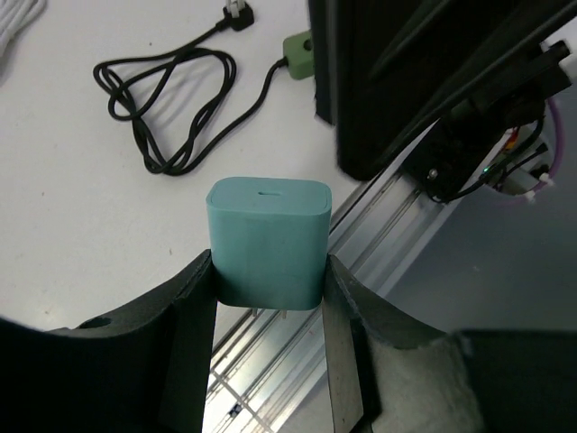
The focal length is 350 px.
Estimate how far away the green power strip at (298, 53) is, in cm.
42.8
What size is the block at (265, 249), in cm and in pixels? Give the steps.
Physical size ≈ 4.9 cm
Edge pixels: (262, 308), (270, 178)
Apparent size = √((270 - 262)² + (308 - 178)²) = 130 px
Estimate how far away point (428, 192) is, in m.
0.400
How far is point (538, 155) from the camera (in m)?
0.417
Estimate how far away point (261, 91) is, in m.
0.456
